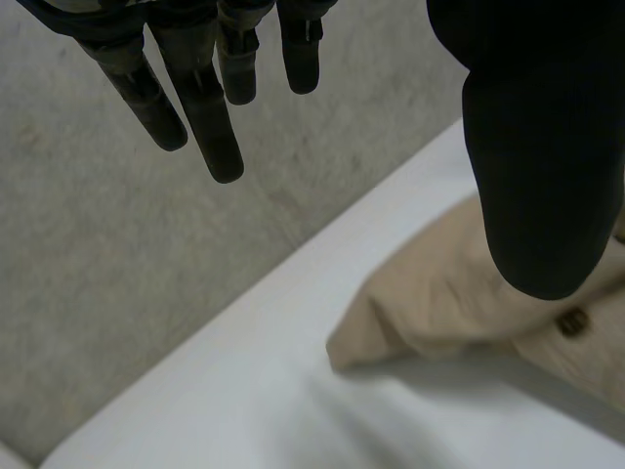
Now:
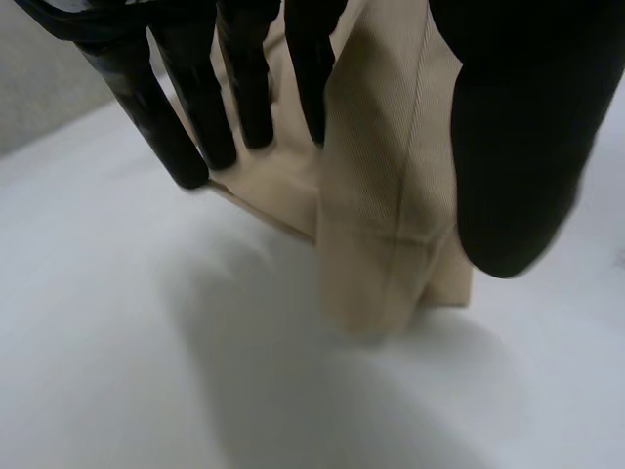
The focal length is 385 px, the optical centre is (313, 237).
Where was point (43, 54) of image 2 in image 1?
[221, 251]
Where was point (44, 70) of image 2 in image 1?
[222, 262]
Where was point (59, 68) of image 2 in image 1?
[231, 258]
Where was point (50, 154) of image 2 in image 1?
[231, 328]
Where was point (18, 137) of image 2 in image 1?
[204, 315]
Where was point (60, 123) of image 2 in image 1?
[232, 299]
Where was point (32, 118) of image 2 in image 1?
[214, 299]
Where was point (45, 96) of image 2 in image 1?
[222, 280]
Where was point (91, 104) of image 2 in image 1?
[252, 279]
